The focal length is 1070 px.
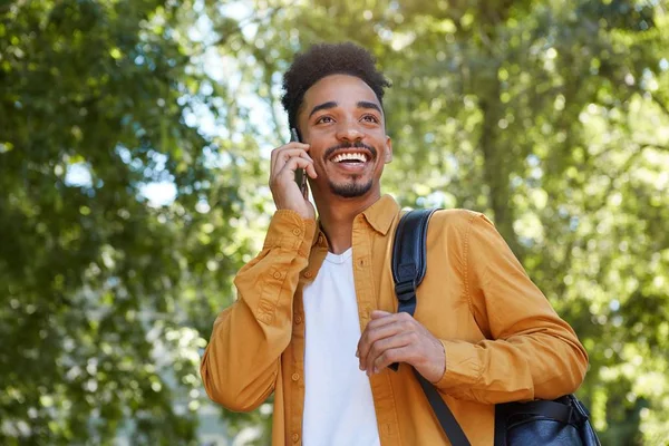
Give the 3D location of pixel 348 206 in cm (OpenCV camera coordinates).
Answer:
(4, -5, 325)

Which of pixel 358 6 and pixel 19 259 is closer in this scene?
pixel 19 259

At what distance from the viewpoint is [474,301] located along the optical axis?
289cm

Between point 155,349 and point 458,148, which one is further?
point 458,148

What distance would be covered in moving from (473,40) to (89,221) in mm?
6348

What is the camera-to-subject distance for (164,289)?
9711 mm

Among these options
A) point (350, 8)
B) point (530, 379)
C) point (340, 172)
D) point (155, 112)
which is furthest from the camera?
point (350, 8)

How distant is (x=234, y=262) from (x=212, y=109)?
6.13ft

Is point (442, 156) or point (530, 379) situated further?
point (442, 156)

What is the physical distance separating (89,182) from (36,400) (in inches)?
84.4

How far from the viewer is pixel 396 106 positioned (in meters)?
11.5

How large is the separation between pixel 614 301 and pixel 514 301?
1125 cm

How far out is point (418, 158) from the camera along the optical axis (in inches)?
492

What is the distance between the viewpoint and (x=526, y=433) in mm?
2709

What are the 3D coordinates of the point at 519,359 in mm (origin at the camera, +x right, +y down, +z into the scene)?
(461, 341, 2680)

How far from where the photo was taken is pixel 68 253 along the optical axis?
941 cm

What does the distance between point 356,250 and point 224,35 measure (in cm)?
750

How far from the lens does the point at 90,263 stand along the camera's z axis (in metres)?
9.62

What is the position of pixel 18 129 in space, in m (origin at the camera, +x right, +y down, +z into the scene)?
(-2.43, -0.72, 8.24)

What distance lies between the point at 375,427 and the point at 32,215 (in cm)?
718

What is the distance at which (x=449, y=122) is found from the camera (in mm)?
13727

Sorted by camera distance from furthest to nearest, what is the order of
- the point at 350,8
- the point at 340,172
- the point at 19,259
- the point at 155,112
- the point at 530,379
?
1. the point at 350,8
2. the point at 19,259
3. the point at 155,112
4. the point at 340,172
5. the point at 530,379

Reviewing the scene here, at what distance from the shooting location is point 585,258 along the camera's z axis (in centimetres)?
1327
